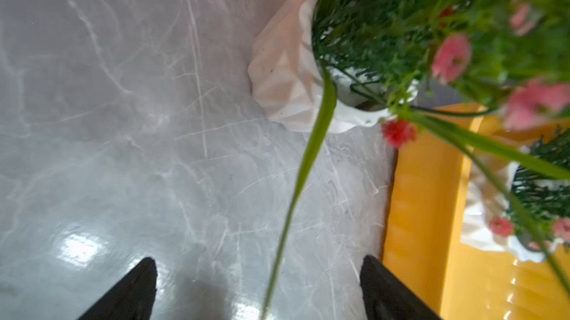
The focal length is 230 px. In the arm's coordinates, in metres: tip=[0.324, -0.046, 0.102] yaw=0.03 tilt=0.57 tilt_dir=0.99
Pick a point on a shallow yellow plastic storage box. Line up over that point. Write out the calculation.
Shallow yellow plastic storage box: at (500, 298)
Going straight down, the gripper lands at: (221, 207)
Error right in the image ~ 0.357 m
Error up in the image ~ -0.144 m
Image right, in the arm's axes = (cos(yaw), sin(yaw)) = (cos(0.03), sin(0.03)) = (1.000, 0.030)
Image up, in the arm's axes = (-sin(yaw), cos(yaw)) = (-0.030, 1.000)
Move = error right * image right + error up * image up = 0.357 * (1.000, 0.030) + (-0.144) * (-0.030, 1.000) = (0.361, -0.133) m
Target = tip + move = (0.324, -0.046) + (0.361, -0.133) = (0.685, -0.179) m
Distance to move = sqrt(0.361**2 + (-0.133)**2) = 0.385 m
Lined up already (within 0.02 m)? 0.385 >= 0.02, so no
